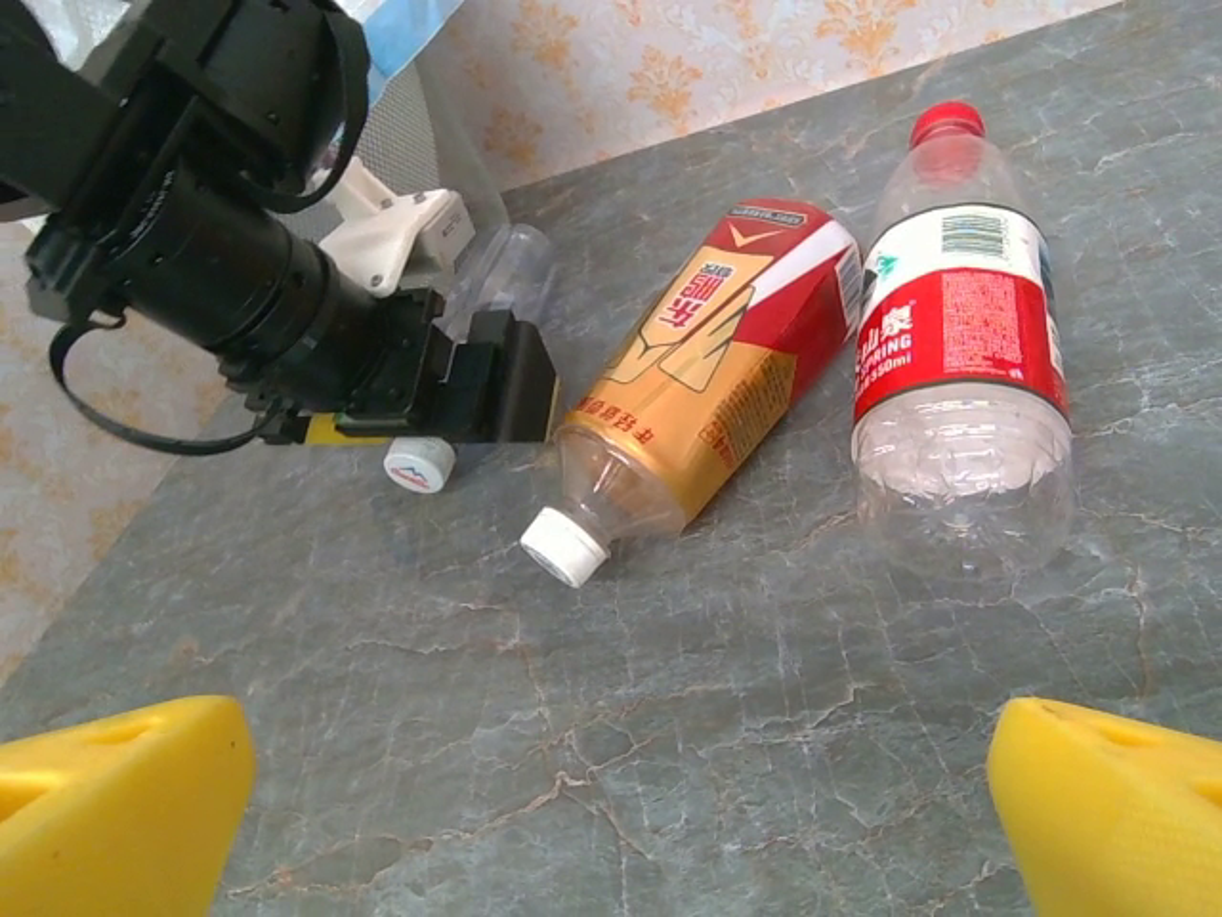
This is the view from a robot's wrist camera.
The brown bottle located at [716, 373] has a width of 6.6 centimeters.
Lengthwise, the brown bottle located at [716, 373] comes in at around 18.2 centimeters.
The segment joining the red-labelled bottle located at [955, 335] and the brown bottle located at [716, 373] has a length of 8.4 centimeters.
